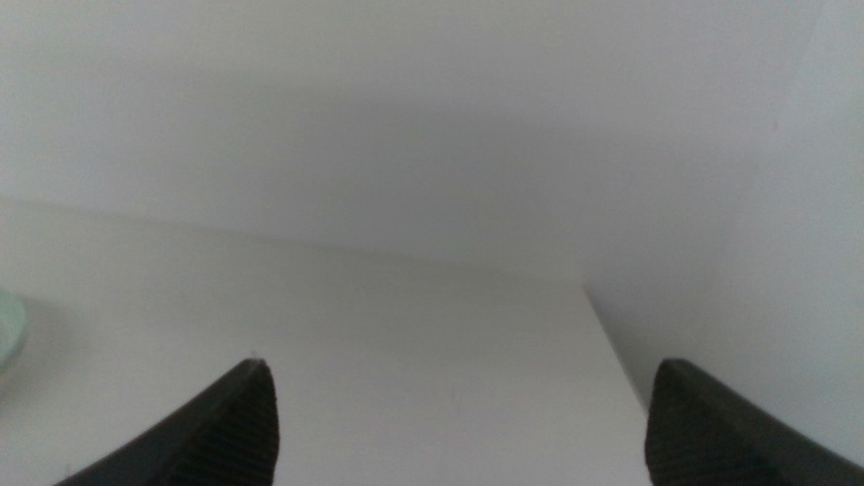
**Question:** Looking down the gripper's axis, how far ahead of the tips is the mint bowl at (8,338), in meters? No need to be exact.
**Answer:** 0.26m

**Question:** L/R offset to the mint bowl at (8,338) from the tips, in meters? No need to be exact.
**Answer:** 0.29m left

